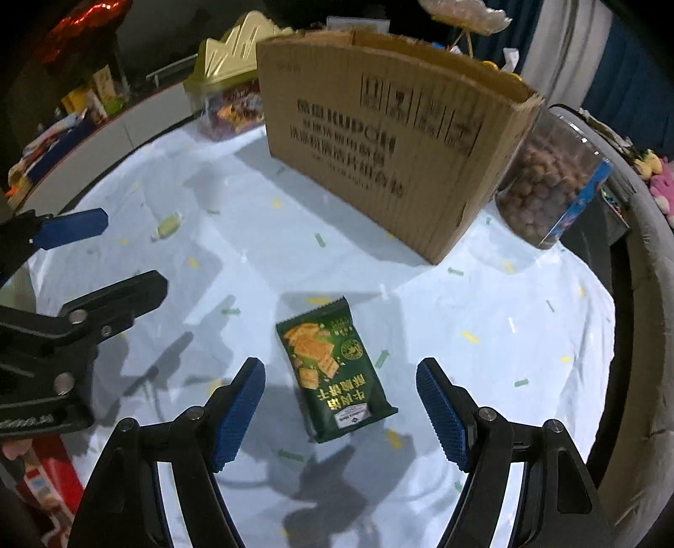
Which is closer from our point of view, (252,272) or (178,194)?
(252,272)

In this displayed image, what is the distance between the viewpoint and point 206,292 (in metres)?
0.19

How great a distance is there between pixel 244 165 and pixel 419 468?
0.34m

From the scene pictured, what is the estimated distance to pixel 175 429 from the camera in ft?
0.20

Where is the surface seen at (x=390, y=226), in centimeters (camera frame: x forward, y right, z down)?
(21.6, 4.3, -5.4)

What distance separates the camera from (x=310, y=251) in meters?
0.21

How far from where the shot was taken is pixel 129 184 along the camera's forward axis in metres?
0.26

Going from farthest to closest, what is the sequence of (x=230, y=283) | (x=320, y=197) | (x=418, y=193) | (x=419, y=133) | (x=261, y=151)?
1. (x=261, y=151)
2. (x=320, y=197)
3. (x=230, y=283)
4. (x=418, y=193)
5. (x=419, y=133)

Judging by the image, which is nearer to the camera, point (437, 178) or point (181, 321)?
point (437, 178)

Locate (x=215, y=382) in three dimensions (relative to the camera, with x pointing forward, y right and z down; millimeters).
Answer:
(155, -86, 63)

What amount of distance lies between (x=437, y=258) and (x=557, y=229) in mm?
163

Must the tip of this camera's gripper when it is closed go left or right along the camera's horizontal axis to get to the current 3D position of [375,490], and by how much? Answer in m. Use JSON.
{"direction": "right", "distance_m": 0.021}

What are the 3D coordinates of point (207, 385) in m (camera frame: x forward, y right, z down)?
(0.154, -0.092, 0.065)

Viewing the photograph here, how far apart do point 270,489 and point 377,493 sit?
67 mm

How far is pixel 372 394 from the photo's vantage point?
147mm

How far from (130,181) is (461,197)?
0.42m

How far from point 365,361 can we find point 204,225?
0.19m

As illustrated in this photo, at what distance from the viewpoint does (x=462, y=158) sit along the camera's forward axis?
4.79 inches

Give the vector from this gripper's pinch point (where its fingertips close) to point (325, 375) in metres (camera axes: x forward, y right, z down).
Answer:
(0.024, -0.011, 0.016)

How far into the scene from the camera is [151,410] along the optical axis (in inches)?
5.45

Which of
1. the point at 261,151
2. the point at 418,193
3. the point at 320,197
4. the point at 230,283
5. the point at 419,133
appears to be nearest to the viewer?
the point at 419,133

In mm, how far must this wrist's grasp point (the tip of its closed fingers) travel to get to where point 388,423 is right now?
60

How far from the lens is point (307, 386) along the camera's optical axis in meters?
0.15

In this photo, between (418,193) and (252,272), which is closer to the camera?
(418,193)

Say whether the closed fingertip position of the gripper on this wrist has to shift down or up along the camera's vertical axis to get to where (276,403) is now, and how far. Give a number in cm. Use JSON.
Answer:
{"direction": "down", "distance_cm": 3.6}

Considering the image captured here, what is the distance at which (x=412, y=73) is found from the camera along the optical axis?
3.99 inches

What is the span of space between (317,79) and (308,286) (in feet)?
0.53
